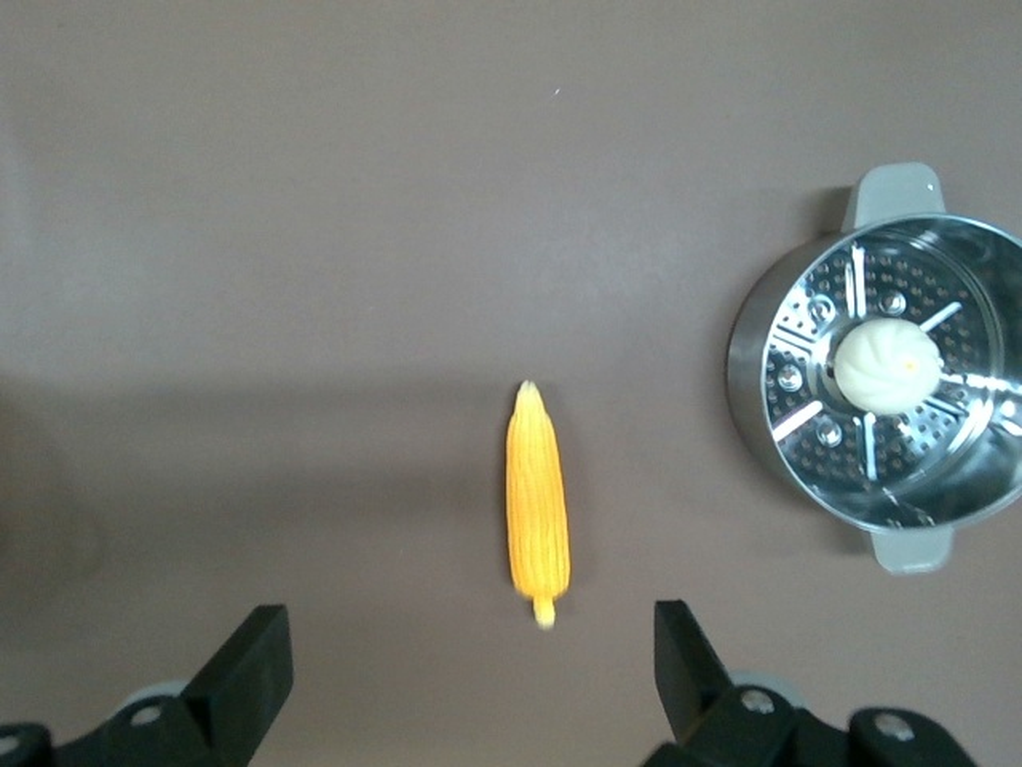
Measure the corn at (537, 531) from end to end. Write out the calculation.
True span ≈ 21.1 cm
Edges: (529, 382), (543, 626)
Apparent span = √((543 - 529)² + (626 - 382)²) = 244 px
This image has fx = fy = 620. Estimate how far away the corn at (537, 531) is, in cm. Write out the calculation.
Distance = focal length · true span / apparent span = 620 · 21.1 / 244 = 53.6 cm
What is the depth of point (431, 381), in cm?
53.2
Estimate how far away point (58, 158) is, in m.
0.51
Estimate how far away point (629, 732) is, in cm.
56.8
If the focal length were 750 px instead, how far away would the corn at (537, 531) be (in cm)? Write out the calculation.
Distance = focal length · true span / apparent span = 750 · 21.1 / 244 = 64.9 cm
